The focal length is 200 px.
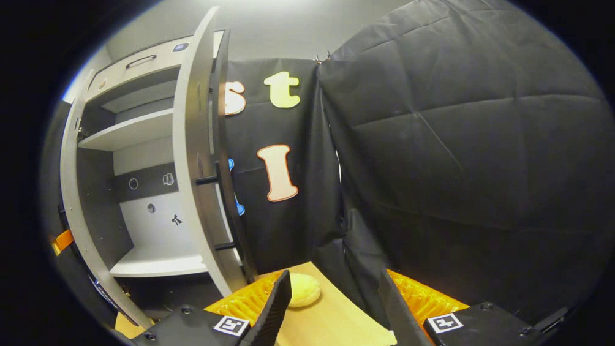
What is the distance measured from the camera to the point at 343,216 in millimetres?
1065

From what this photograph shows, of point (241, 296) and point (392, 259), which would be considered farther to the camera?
point (392, 259)

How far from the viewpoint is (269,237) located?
95.3 cm

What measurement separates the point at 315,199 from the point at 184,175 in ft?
2.969

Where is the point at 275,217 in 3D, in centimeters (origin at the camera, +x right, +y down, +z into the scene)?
(-16.7, 25.4, 97.8)

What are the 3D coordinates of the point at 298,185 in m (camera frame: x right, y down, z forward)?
(-0.051, 0.073, 1.046)

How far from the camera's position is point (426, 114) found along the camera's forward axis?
0.489m

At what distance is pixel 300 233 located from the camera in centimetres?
102.7

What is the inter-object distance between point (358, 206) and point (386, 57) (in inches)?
32.03

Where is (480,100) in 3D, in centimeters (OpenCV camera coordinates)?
(41.7, -22.6, 31.6)

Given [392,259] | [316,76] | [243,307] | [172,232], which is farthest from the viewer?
[316,76]

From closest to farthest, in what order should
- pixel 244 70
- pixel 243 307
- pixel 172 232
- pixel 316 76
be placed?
pixel 243 307 → pixel 172 232 → pixel 244 70 → pixel 316 76

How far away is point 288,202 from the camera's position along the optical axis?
1.014m

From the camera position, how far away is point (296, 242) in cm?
101.4

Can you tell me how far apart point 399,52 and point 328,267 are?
125.8 cm

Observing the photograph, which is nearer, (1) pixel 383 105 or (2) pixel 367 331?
(2) pixel 367 331

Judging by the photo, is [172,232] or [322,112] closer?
[172,232]

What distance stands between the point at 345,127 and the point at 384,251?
28.64 inches

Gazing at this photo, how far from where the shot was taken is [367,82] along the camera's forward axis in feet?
2.374

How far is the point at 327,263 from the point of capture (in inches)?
40.55

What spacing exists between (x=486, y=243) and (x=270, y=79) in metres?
1.305

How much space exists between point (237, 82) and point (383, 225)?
1126mm

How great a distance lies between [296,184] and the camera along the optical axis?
1.041 meters
